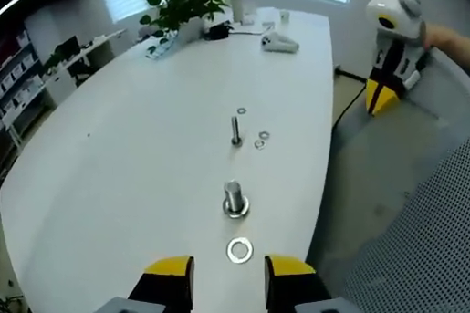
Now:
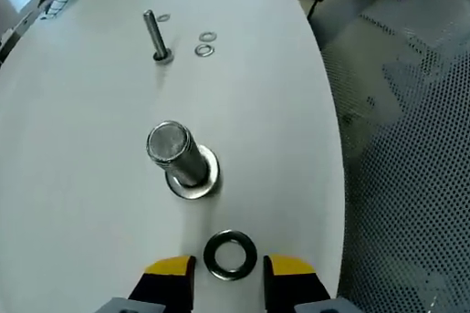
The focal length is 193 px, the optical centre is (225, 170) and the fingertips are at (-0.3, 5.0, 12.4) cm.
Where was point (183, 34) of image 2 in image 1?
[251, 128]
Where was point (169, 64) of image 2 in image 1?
[239, 147]
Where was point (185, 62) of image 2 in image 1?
[248, 149]
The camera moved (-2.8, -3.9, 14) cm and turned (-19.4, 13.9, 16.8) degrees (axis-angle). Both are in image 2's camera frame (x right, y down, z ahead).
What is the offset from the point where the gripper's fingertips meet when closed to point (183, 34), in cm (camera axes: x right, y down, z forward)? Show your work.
Same point in image 1: (251, 128)
Lens distortion: too large to triangulate
Depth by eye: about 17.7 cm
Right of the camera: about -4.8 cm
Down from the camera: about -15.7 cm
From the fingertips = (right, down, depth) - fingertips = (-4.8, -15.7, 17.7) - (-0.3, 5.0, 12.4) = (-4.5, -20.7, 5.3) cm
Between the fingers? no
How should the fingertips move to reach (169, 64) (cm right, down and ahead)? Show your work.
Same point in image 1: (239, 147)
Lens distortion: too large to triangulate
Depth by eye: about 16.5 cm
Right of the camera: about -5.6 cm
Down from the camera: about -10.6 cm
From the fingertips = (right, down, depth) - fingertips = (-5.6, -10.6, 16.5) - (-0.3, 5.0, 12.4) = (-5.3, -15.6, 4.1) cm
Between the fingers? no
